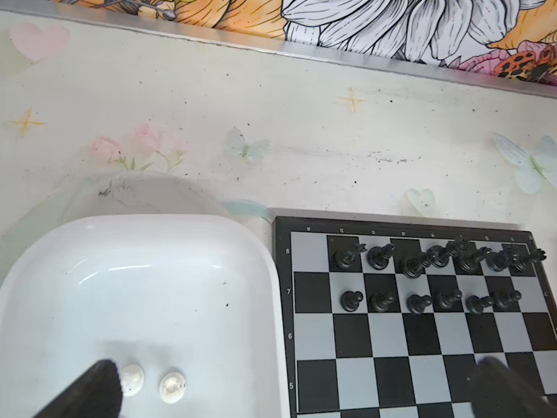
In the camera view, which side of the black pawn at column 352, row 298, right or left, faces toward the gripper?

left

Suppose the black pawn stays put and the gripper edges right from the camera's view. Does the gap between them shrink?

yes

